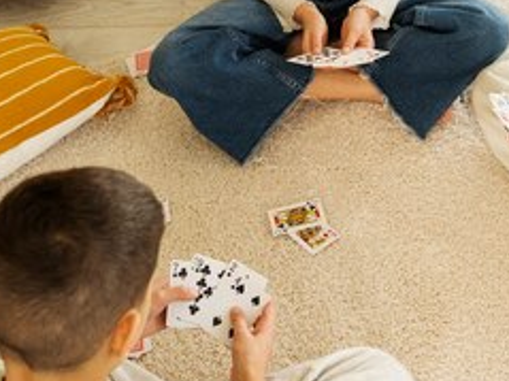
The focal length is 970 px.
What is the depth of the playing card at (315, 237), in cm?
213.5
